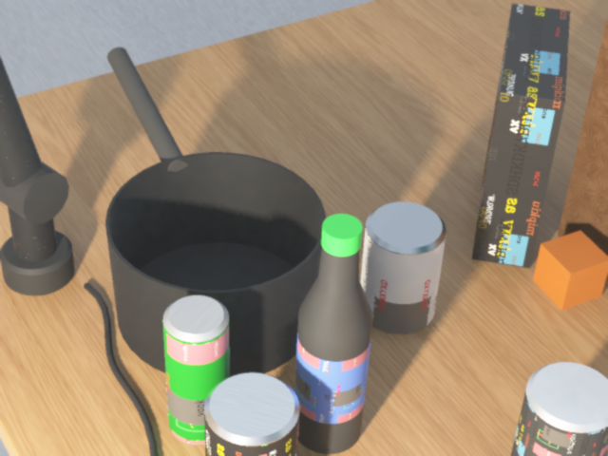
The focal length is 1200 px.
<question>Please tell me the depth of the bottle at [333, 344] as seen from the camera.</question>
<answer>943 mm</answer>
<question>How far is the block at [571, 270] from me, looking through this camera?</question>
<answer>1151 mm</answer>
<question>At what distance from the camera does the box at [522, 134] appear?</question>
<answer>1122 mm</answer>
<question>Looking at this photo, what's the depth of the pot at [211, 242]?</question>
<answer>1230 mm</answer>
